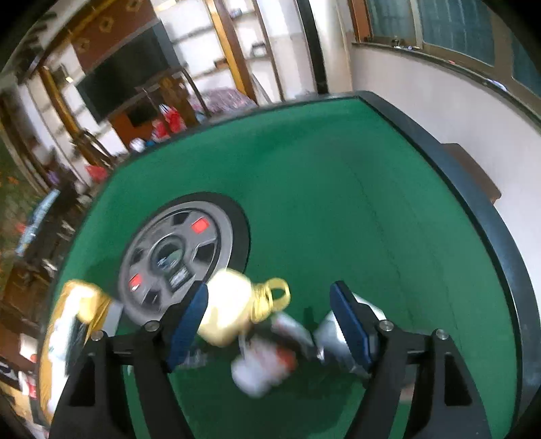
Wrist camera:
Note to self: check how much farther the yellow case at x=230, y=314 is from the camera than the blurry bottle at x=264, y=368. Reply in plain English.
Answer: Along the optical axis, the yellow case at x=230, y=314 lies beyond the blurry bottle at x=264, y=368 by 4.2 cm.
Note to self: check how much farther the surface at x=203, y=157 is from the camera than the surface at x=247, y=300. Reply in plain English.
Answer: Along the optical axis, the surface at x=203, y=157 lies beyond the surface at x=247, y=300 by 23.2 cm.
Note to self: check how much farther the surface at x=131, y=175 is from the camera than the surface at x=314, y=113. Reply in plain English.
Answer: Along the optical axis, the surface at x=131, y=175 lies beyond the surface at x=314, y=113 by 6.6 cm.
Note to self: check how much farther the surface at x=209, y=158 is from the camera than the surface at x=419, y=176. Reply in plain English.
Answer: Along the optical axis, the surface at x=209, y=158 lies beyond the surface at x=419, y=176 by 16.1 cm.
